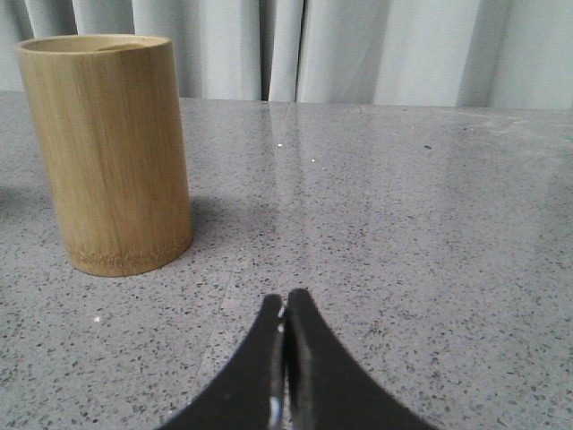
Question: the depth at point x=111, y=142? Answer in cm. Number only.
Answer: 22.6

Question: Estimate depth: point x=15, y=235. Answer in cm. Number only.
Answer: 30.7

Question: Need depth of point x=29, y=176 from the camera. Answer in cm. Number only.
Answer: 39.8

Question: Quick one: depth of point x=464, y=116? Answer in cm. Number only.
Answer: 60.0

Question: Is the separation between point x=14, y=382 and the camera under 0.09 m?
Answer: no

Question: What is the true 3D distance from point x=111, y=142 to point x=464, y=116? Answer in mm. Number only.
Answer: 507

